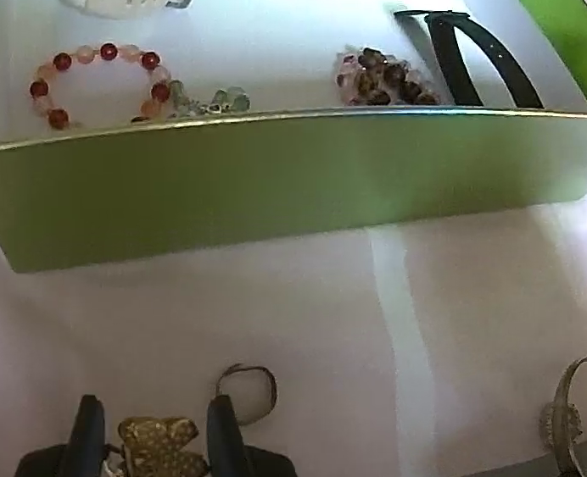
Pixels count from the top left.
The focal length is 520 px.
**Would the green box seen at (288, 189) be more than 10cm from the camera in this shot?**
Yes

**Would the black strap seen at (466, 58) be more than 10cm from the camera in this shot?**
Yes

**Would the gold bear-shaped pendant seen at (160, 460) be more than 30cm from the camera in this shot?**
No

